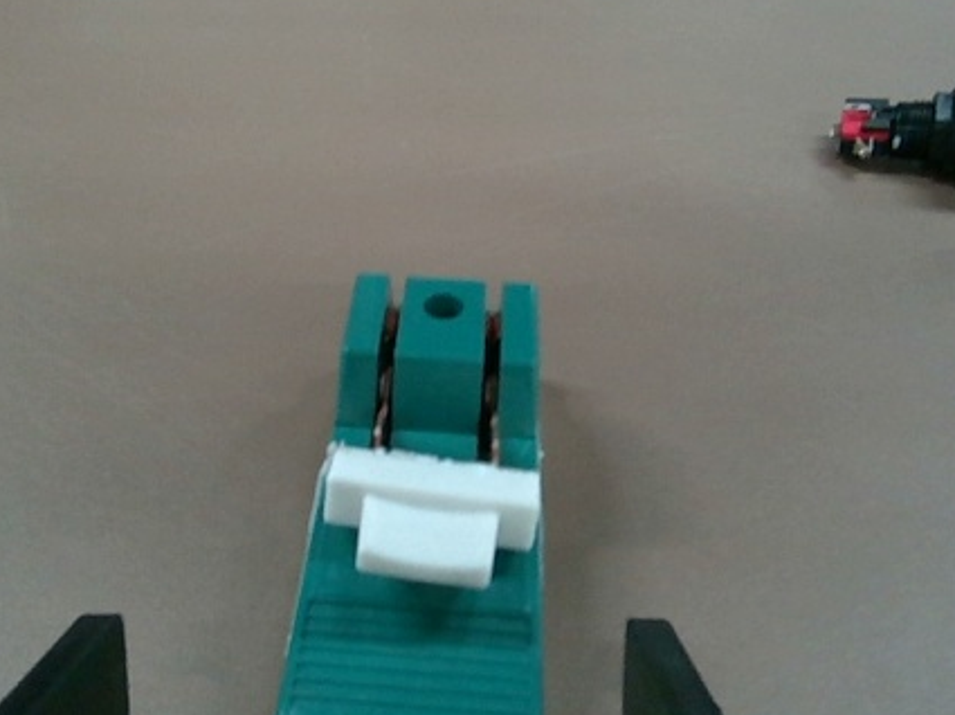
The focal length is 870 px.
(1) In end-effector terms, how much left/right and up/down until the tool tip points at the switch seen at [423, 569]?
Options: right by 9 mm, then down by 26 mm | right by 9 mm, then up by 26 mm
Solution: right by 9 mm, then up by 26 mm
